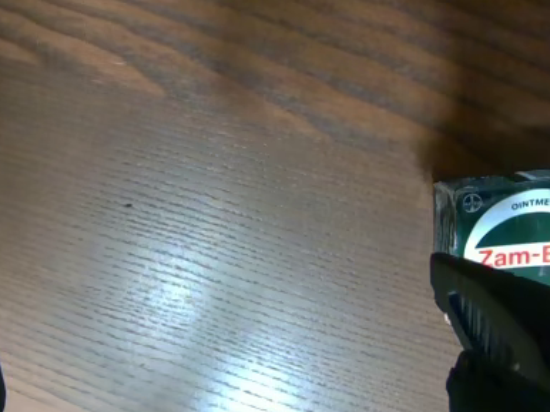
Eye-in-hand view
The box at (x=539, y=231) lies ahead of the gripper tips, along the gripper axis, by 0.091m.
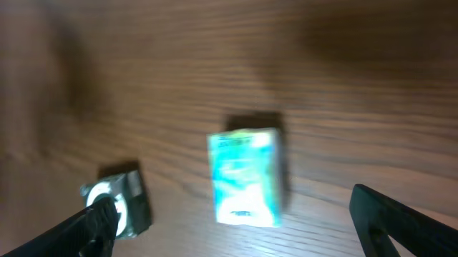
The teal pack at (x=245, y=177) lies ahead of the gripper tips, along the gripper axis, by 0.068m.
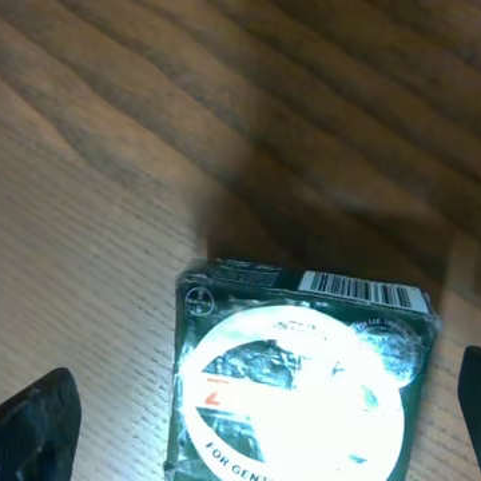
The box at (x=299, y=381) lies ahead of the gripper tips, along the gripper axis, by 0.010m.
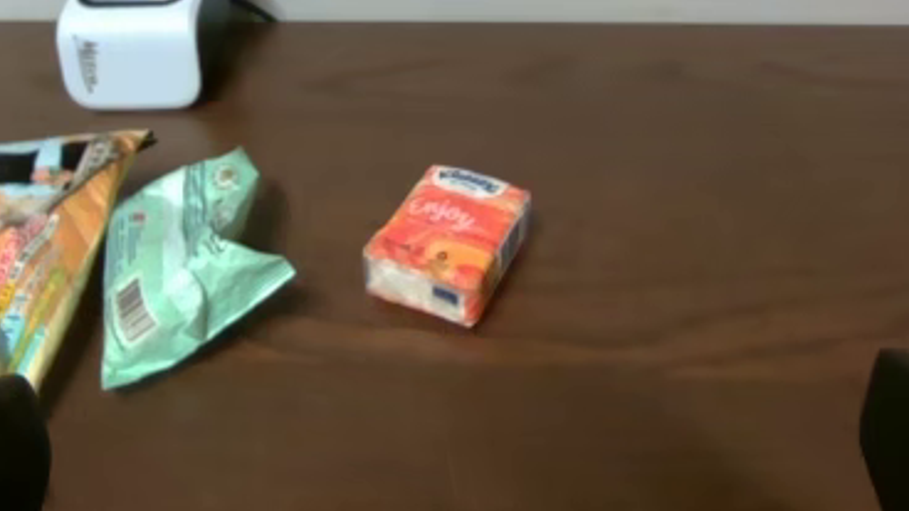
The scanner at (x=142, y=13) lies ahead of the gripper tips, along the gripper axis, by 0.396m.
